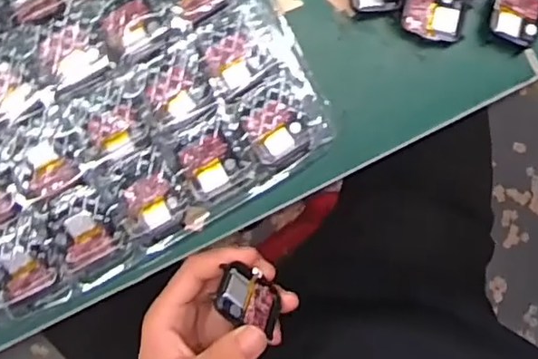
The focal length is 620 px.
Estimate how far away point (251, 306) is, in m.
0.372
